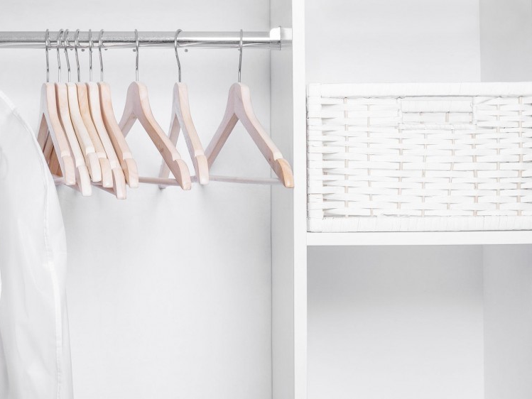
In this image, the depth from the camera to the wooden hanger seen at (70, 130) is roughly 4.0 ft.
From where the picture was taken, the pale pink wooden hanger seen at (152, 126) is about 4.0 ft away.
